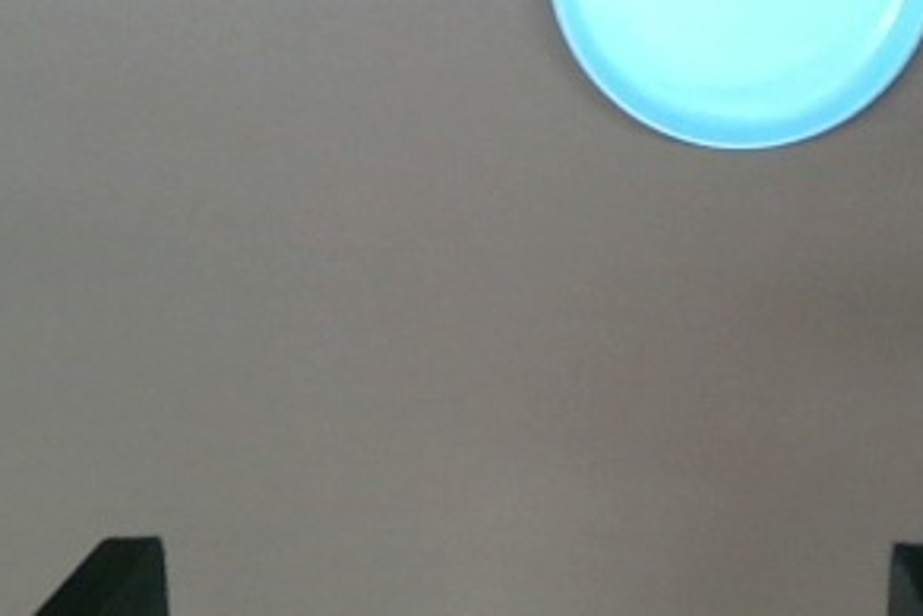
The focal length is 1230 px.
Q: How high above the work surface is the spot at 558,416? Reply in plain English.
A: Measured up from the work surface, the spot at 558,416 is at 0.0 cm.
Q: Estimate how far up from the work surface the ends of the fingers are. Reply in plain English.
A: To bring its tips level with the work surface, the hand must descend 46.7 cm.
